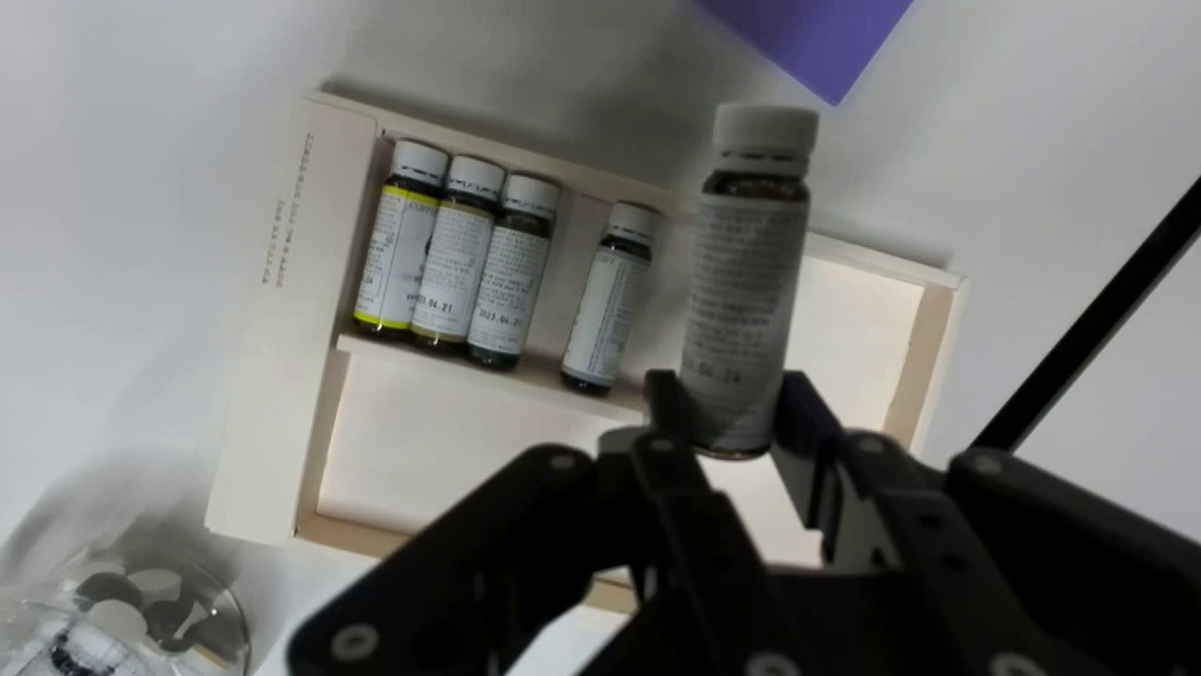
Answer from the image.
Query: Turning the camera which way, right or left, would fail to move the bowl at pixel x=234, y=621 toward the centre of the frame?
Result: Right.
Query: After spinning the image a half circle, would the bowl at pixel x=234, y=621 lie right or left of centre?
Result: Right.
